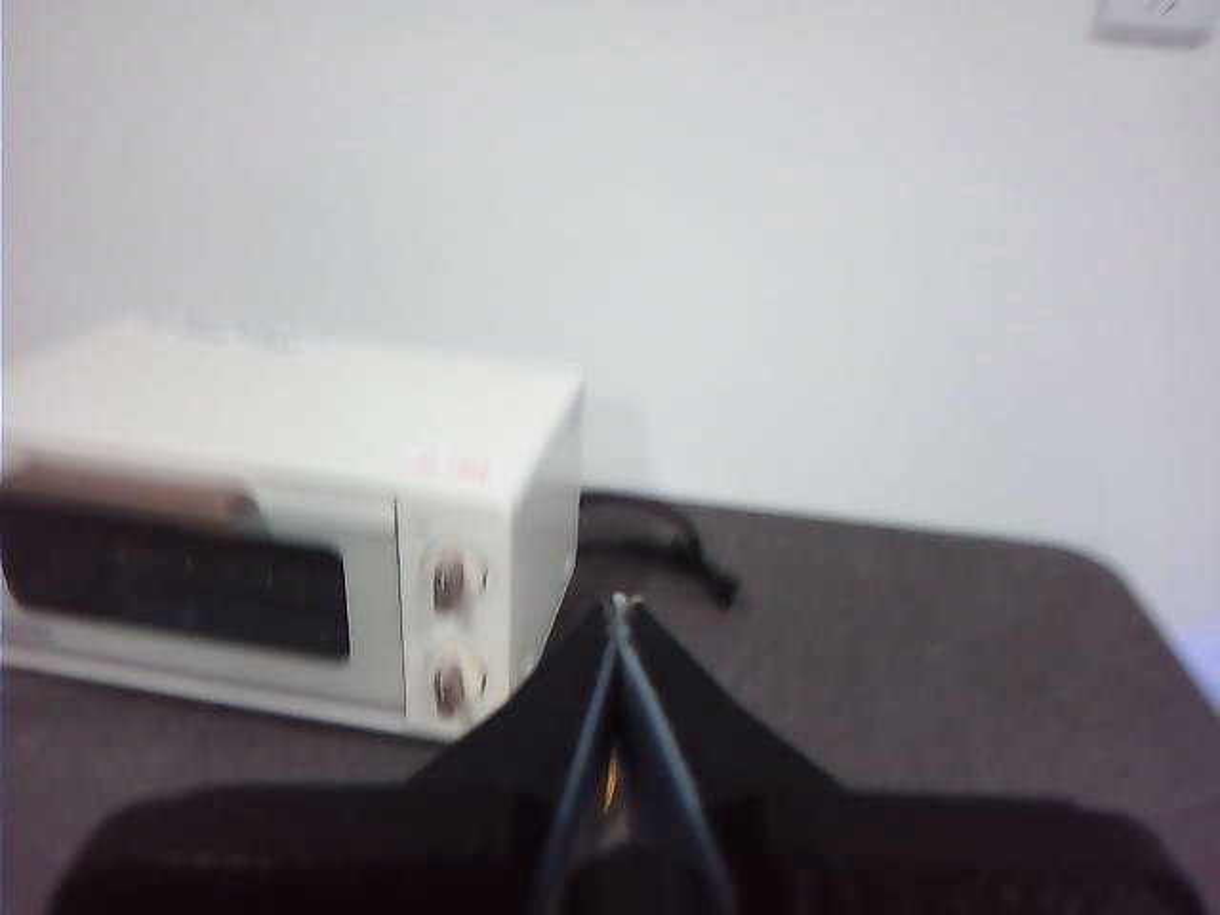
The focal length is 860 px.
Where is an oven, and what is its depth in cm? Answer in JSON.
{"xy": [288, 525], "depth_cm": 47.8}
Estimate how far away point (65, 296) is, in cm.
86.1
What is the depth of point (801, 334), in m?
0.805
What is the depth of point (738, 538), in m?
0.823
